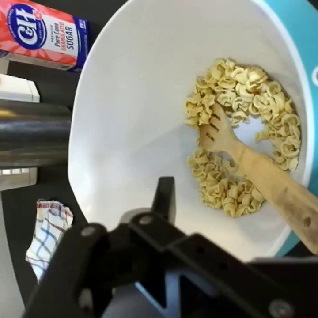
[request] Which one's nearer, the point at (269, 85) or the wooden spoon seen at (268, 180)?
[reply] The closer one is the wooden spoon seen at (268, 180).
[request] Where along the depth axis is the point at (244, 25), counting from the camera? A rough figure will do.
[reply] The depth is 31 centimeters.
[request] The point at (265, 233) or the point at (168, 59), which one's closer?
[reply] Should be the point at (265, 233).
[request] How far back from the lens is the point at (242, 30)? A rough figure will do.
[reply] 32 centimeters.
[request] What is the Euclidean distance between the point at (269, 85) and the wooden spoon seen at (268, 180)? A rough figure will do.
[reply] Approximately 16 centimeters.
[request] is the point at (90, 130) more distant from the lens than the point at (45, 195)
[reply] no
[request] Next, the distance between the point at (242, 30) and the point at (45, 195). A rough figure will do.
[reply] About 64 centimeters apart.
